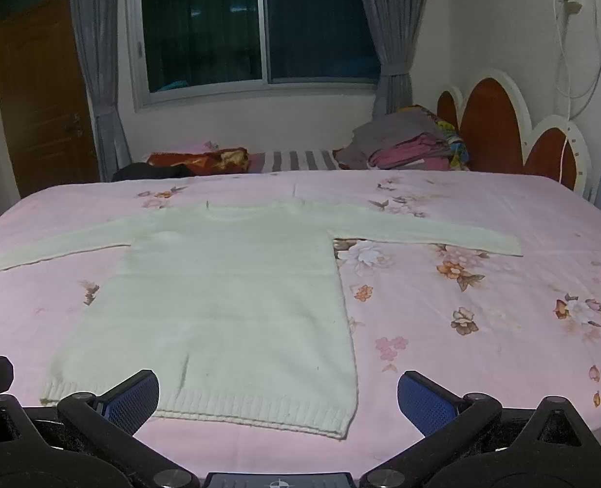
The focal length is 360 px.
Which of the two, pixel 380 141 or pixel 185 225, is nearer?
pixel 185 225

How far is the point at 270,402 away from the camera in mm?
334

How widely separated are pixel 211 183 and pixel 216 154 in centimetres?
103.9

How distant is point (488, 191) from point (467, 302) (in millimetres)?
546

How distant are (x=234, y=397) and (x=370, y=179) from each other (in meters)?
0.727

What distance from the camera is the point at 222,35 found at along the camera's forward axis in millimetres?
2085

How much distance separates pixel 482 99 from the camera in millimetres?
1615

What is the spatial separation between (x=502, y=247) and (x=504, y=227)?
100mm

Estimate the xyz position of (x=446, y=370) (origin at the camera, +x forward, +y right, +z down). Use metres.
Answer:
(0.363, 0.164, 0.136)

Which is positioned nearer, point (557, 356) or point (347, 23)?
point (557, 356)

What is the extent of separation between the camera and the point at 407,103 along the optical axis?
2221 mm

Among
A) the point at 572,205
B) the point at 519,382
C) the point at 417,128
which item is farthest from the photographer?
the point at 417,128

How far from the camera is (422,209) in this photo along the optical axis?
2.509ft

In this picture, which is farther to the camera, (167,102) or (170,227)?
(167,102)

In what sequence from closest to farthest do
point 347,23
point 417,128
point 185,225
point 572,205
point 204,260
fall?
point 204,260
point 185,225
point 572,205
point 417,128
point 347,23

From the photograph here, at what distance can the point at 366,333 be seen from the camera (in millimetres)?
424

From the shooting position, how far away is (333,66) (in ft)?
7.242

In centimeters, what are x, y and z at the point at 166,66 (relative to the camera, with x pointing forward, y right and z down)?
(214.7, -88.0, -123.5)

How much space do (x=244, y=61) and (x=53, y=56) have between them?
1.389 meters

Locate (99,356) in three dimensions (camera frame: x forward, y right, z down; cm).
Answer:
(37.9, -24.6, 13.3)

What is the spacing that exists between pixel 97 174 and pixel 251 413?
99.22 inches

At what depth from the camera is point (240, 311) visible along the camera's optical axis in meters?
0.464

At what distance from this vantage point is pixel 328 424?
12.22 inches
